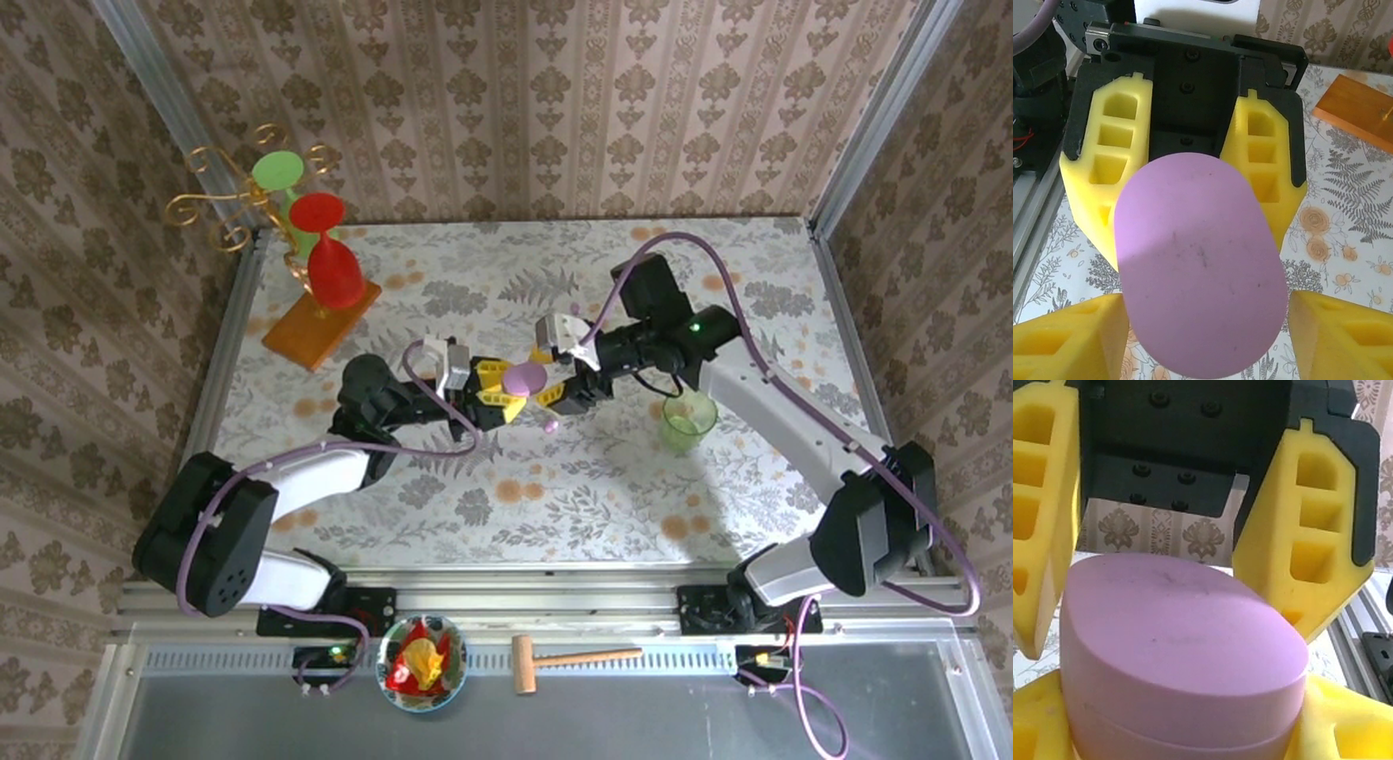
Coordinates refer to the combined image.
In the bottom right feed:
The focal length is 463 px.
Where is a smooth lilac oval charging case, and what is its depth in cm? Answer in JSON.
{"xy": [1183, 644], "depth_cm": 6.8}
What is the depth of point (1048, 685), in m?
0.080
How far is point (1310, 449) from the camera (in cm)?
11.9
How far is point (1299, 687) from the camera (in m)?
0.066
